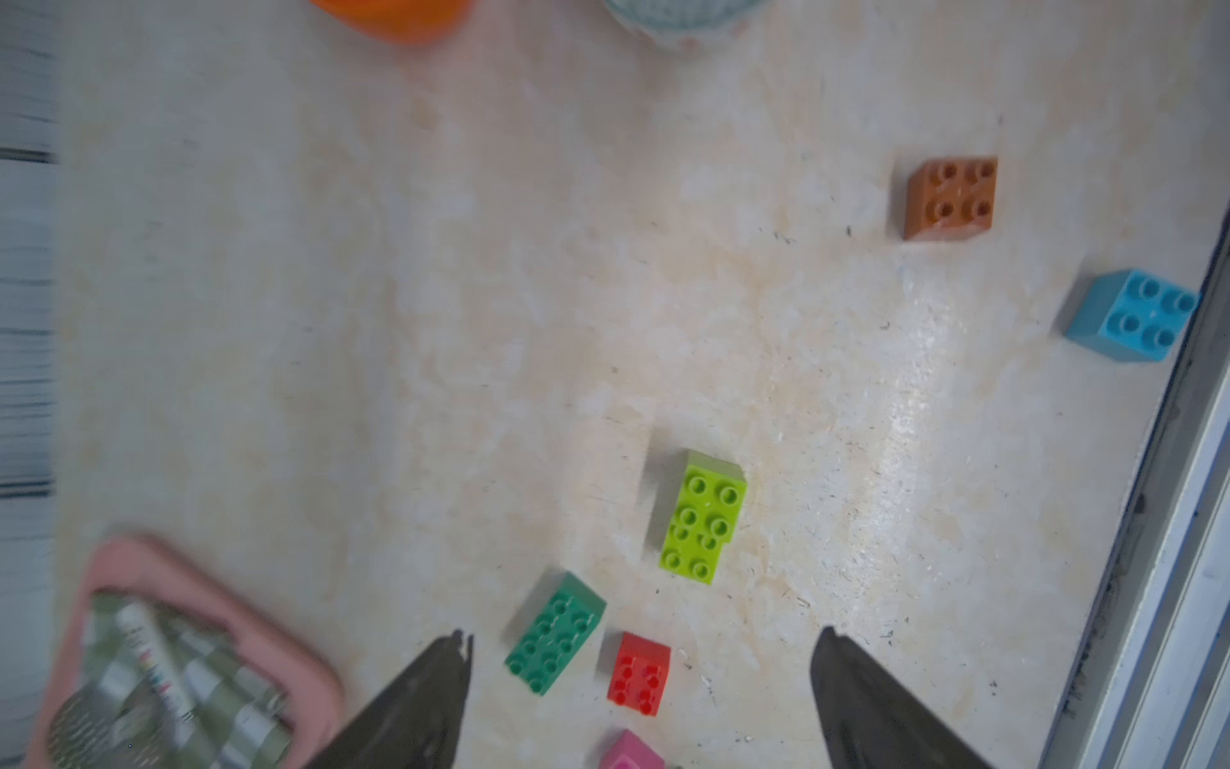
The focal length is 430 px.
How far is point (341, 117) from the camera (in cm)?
25.0
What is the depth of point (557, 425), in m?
0.254
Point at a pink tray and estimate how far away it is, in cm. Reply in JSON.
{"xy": [134, 564], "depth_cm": 30.0}
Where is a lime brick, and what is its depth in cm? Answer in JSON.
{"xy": [706, 508], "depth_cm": 21.8}
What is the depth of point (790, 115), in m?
0.220
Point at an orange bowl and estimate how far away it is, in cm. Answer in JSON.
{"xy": [416, 25], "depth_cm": 20.5}
